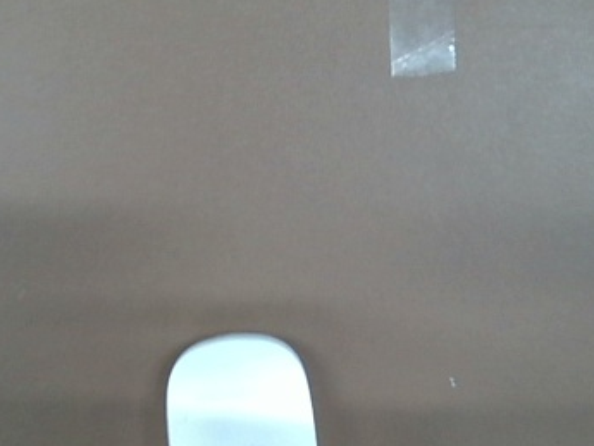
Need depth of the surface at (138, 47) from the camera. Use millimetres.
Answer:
The camera is 253 millimetres from the surface at (138, 47).
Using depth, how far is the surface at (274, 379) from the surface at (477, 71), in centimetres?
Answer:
I get 14.0 centimetres.
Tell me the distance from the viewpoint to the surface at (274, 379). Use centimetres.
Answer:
Roughly 26.2 centimetres from the viewpoint.
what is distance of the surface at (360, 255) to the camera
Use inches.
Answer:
Somewhere near 10.6 inches.
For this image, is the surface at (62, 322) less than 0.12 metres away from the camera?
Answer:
no
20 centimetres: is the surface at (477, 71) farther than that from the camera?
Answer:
yes
